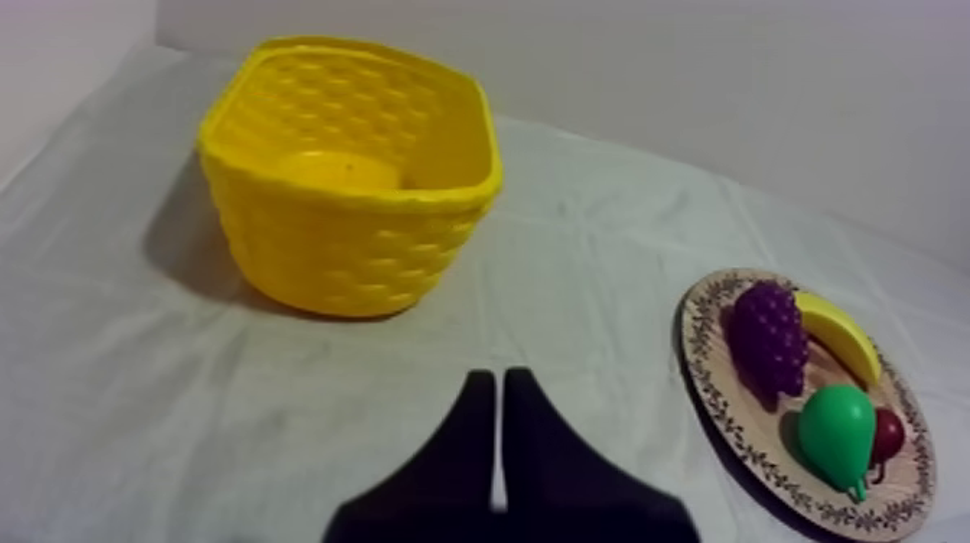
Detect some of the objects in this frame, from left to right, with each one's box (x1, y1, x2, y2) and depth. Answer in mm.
yellow basket: [199, 36, 501, 316], 487 mm
patterned oval plate: [680, 269, 935, 542], 353 mm
purple toy grapes: [729, 280, 808, 396], 427 mm
yellow toy banana: [795, 292, 881, 387], 498 mm
green toy pear: [798, 384, 876, 501], 359 mm
red toy cherry: [870, 407, 905, 482], 372 mm

